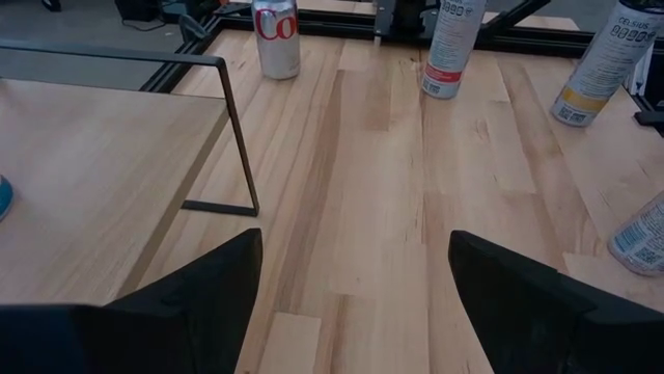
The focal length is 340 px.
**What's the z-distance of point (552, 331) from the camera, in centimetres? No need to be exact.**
about 7 cm

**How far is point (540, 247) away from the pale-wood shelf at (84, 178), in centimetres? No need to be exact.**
about 40 cm

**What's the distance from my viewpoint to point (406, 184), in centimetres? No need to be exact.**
about 40 cm

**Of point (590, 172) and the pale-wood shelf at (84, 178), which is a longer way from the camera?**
point (590, 172)

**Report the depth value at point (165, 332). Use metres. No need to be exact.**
about 0.05 m

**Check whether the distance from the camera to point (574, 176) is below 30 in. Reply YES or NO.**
YES

